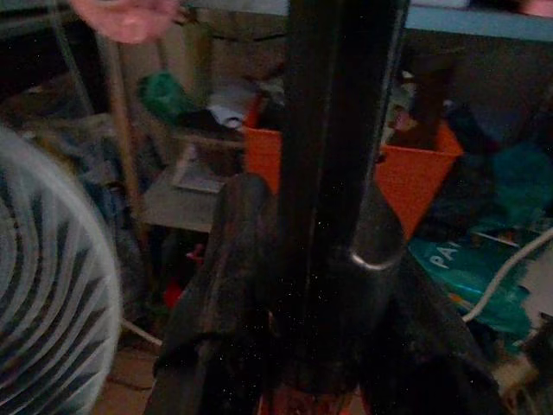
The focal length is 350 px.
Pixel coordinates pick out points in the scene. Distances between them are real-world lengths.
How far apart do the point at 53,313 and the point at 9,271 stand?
3.7cm

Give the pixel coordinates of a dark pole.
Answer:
(333, 173)

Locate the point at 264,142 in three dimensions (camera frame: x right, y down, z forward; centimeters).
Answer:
(-1.9, -8.6, 47.1)

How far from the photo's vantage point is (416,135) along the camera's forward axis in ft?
1.719

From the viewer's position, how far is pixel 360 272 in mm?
52

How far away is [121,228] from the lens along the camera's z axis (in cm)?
69.0

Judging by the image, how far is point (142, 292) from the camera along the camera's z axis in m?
0.764

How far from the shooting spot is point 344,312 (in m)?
0.055

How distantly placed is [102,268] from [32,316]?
5.2cm

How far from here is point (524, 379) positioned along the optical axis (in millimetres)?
673

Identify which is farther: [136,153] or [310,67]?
[136,153]

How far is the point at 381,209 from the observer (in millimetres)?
61

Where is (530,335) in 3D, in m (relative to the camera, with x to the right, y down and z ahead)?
(0.362, 0.186, 0.501)

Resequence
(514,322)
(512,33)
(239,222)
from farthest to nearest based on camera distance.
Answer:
(514,322) → (512,33) → (239,222)

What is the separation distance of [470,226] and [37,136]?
740 mm

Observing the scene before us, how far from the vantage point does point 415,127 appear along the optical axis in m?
0.533

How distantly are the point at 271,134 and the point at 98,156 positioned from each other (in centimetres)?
35.4

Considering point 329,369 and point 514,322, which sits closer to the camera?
point 329,369
